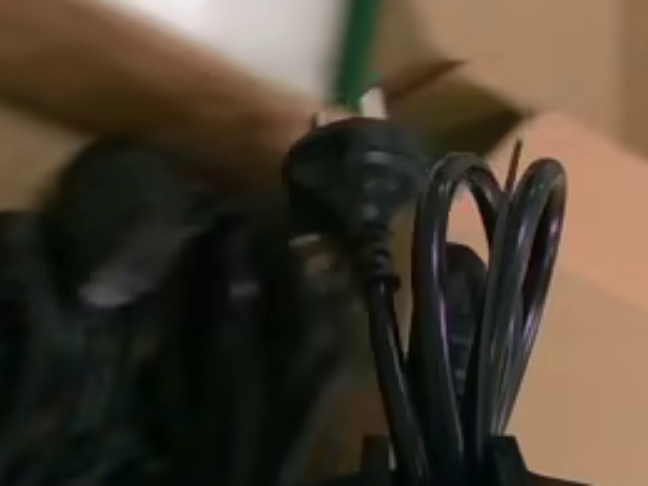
How much distance separates the camera from pixel (133,238)? Reply in plain English.
=> Roughly 25.1 centimeters.
How much distance separates the camera from pixel (644,452)? Reply in plain English.
=> Roughly 32.9 centimeters.
How much distance separates the camera from pixel (230,474)? Reply in plain English.
=> Roughly 26.2 centimeters.
How much distance separates the camera from pixel (245,105)? Reply in plain English.
=> Roughly 28.1 centimeters.
How much distance separates the camera from pixel (581,31)? Reply in plain English.
=> Roughly 45.6 centimeters.
